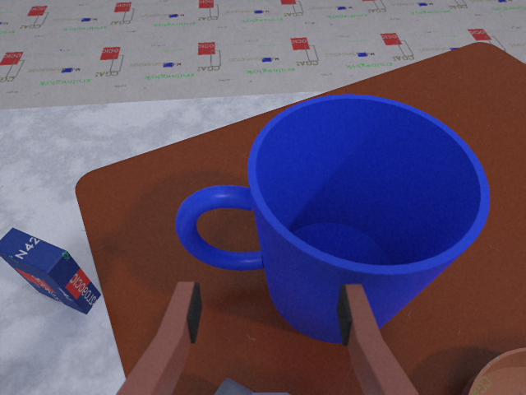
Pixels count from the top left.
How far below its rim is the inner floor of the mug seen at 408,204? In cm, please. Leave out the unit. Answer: 9.2
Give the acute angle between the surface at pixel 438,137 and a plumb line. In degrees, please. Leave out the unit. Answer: 4
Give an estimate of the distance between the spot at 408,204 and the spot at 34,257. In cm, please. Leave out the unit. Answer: 18.8
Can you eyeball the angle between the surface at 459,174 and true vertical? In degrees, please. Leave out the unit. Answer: 4
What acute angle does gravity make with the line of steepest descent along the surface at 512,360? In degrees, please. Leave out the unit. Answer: 9
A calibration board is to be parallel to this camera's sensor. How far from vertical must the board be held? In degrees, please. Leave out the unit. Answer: 52
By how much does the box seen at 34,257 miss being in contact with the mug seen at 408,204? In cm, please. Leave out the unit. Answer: 5.3
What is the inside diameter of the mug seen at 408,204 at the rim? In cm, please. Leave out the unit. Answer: 8.8
